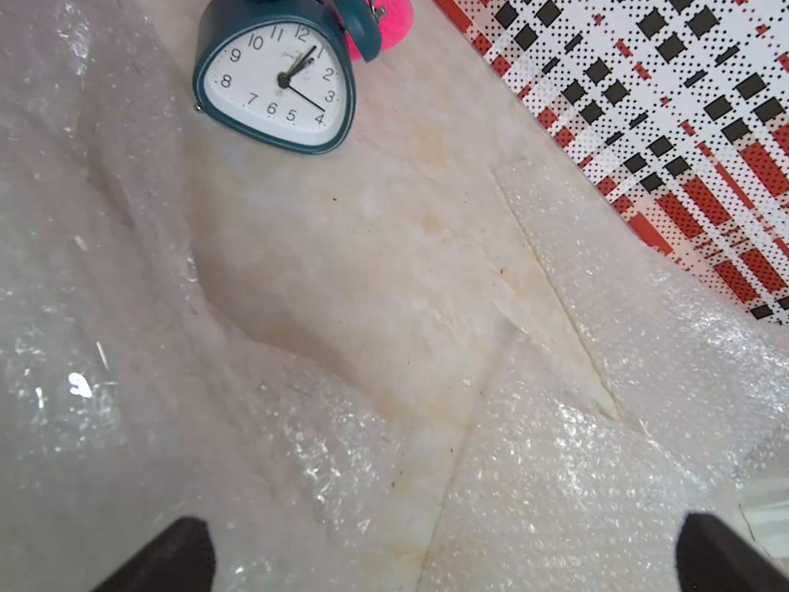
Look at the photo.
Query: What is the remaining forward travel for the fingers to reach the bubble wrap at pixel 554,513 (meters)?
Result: Approximately 0.158 meters
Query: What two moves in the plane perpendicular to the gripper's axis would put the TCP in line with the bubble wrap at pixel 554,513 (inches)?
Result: Right by 2.9 inches, then down by 7.7 inches
